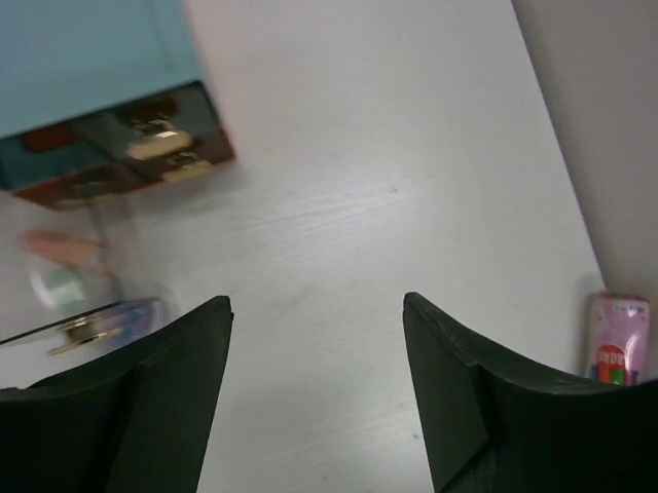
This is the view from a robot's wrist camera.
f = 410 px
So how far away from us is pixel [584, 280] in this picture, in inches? roughly 15.6 inches
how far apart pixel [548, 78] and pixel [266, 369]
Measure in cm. roughly 40.4 centimetres
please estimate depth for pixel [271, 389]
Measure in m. roughly 0.361 metres
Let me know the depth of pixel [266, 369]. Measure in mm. roughly 362 millimetres
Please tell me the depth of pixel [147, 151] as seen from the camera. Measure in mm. roughly 266 millimetres
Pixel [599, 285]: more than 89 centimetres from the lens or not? no
